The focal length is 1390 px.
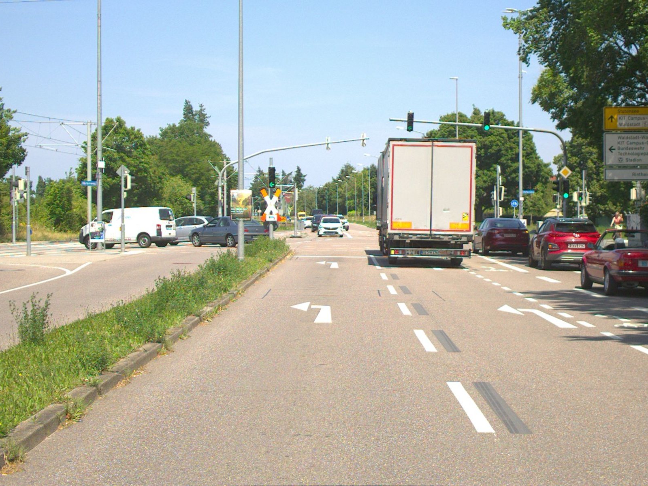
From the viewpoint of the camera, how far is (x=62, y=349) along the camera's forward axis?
561 inches

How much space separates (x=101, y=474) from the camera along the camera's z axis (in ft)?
26.7

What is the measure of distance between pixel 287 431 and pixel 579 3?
4186cm

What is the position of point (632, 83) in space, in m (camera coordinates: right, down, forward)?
(12.24, -6.28, 55.01)

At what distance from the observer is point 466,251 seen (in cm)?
4037

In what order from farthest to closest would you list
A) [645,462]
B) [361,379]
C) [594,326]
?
[594,326] > [361,379] > [645,462]

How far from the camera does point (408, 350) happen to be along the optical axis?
16004mm

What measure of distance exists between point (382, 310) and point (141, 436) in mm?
13292

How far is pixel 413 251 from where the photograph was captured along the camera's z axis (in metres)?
40.1

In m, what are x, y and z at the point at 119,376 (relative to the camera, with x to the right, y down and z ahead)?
(-1.81, 1.18, 12.27)

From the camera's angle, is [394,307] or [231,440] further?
[394,307]

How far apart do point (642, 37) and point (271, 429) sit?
41659mm

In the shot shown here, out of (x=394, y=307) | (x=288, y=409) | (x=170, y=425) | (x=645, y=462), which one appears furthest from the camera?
(x=394, y=307)

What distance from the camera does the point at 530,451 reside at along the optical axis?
9.08 metres

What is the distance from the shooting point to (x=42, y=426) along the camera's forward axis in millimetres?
9381

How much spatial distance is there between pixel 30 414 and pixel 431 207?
101 ft

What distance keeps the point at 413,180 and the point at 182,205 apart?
28522 mm

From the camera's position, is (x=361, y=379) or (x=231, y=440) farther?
(x=361, y=379)

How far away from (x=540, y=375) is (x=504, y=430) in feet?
11.8

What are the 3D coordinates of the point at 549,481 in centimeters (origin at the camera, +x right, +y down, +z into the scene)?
(131, 138, 805)

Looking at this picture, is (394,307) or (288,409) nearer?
(288,409)

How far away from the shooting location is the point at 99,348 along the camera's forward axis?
14.0 meters

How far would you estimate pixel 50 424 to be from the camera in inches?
371
